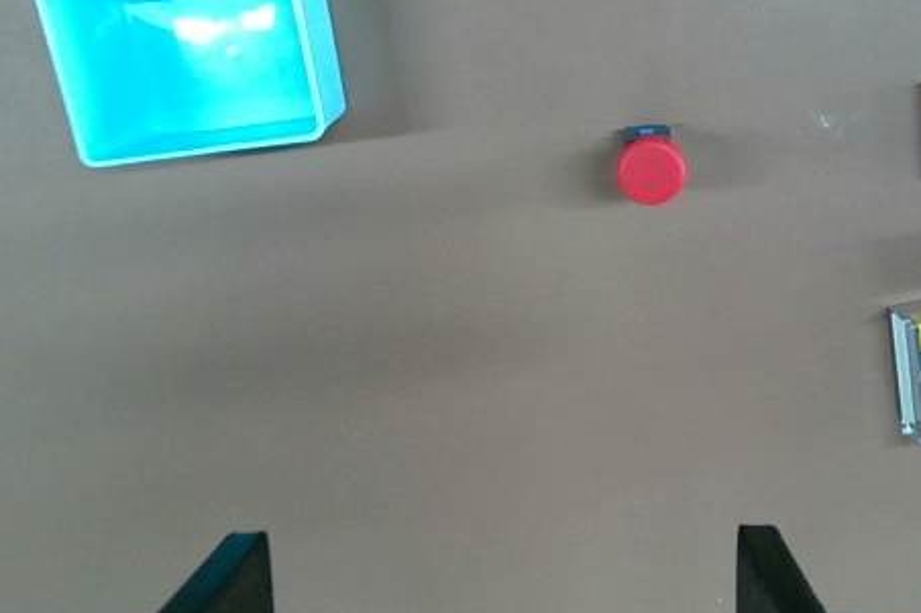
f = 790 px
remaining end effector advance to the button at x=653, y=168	11.4 inches.
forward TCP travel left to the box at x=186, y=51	13.8 inches.
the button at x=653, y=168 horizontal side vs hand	Right.
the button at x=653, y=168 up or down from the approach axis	Up.
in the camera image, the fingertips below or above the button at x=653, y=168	Below.
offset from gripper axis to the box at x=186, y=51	9.0 inches to the left, 6.2 inches up.
